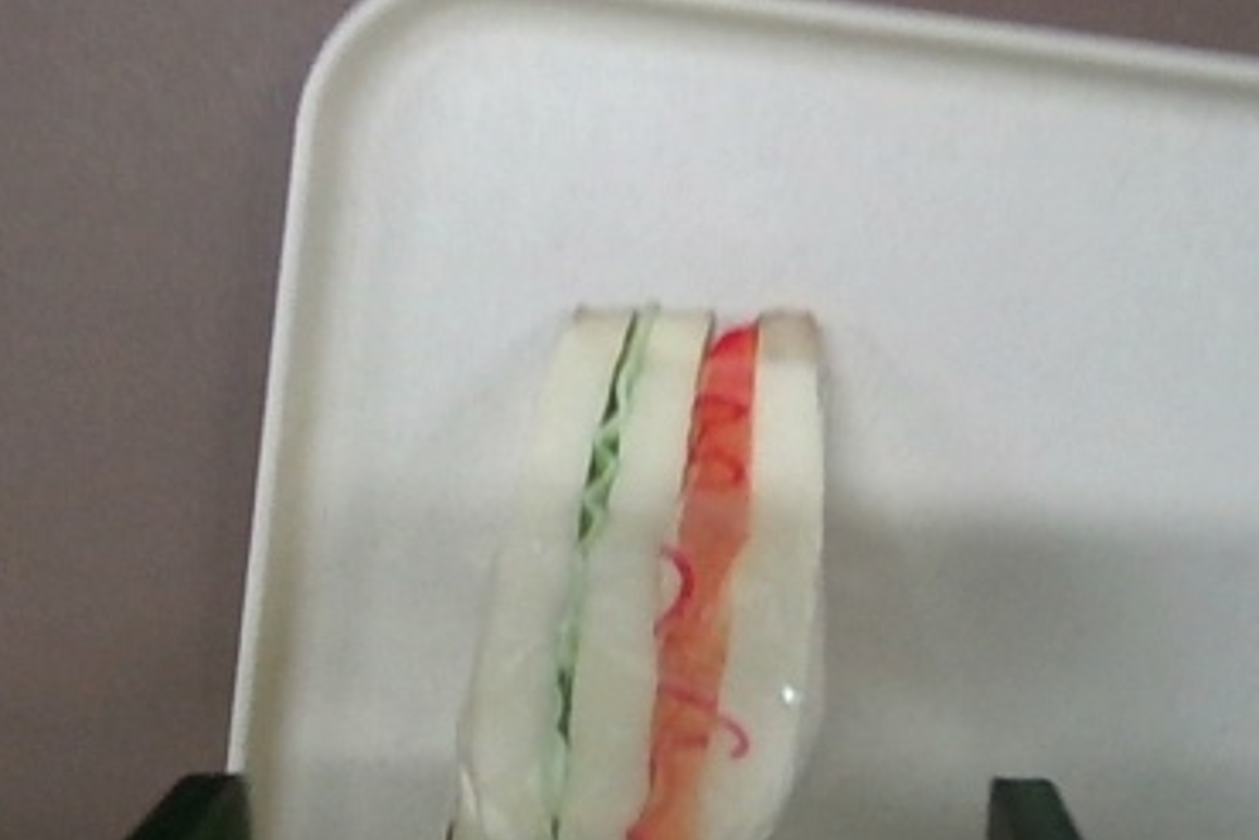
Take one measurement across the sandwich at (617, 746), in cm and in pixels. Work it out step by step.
True size ≈ 5.2 cm
Endpoints: (460, 729), (802, 768)
Size in the image = √((802 - 460)² + (768 - 729)²) = 344 px
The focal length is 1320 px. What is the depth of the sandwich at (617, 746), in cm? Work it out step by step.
Depth = focal length · true size / size in the image = 1320 · 5.2 / 344 = 20.0 cm
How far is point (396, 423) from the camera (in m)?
0.247
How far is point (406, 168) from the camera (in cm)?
24.5
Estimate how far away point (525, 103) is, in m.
0.244
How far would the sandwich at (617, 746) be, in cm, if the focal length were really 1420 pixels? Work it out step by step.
Depth = focal length · true size / size in the image = 1420 · 5.2 / 344 = 21.5 cm
